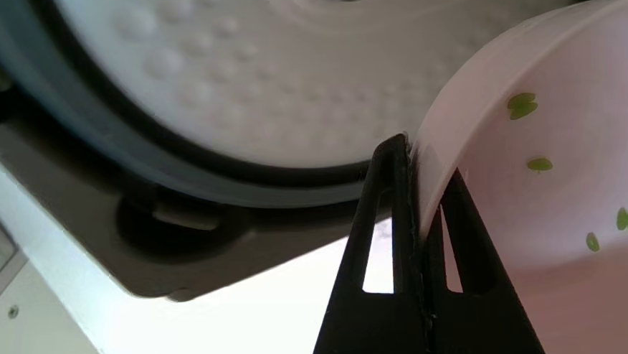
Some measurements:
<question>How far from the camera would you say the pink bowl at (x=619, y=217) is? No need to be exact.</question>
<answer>17cm</answer>
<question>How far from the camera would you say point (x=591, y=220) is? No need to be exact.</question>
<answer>17cm</answer>
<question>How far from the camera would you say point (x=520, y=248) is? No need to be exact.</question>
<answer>18cm</answer>
